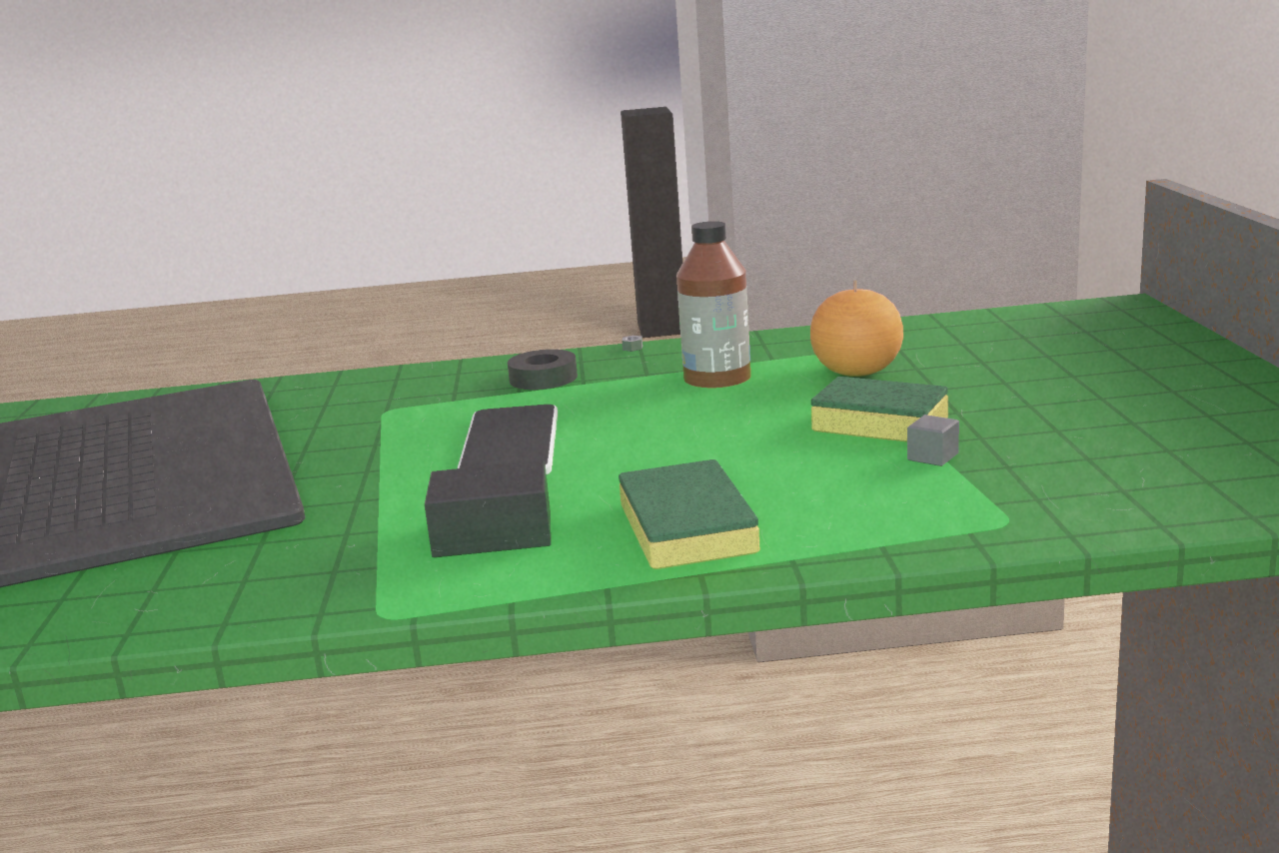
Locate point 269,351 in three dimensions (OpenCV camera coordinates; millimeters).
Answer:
(-1347, -274, 4745)

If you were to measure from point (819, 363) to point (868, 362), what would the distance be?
3.28 inches

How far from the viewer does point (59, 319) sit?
546.0cm

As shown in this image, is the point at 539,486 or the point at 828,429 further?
the point at 828,429

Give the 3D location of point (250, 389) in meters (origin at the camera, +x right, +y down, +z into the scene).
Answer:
(-0.365, -0.035, 1.225)

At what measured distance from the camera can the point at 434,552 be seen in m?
0.87

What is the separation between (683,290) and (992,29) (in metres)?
1.19

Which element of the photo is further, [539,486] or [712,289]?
[712,289]

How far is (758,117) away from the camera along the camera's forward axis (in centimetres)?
210.3

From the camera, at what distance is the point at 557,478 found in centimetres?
98.8

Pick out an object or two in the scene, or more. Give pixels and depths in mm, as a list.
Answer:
- laptop (140, 480): 1017 mm

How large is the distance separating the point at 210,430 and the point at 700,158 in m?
5.13

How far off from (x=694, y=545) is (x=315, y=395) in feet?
1.76

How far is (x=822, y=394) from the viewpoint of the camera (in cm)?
104.0

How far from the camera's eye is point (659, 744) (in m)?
2.23

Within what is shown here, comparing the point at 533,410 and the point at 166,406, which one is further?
the point at 166,406

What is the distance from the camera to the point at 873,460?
38.32 inches

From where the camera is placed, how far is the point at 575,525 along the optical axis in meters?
0.91
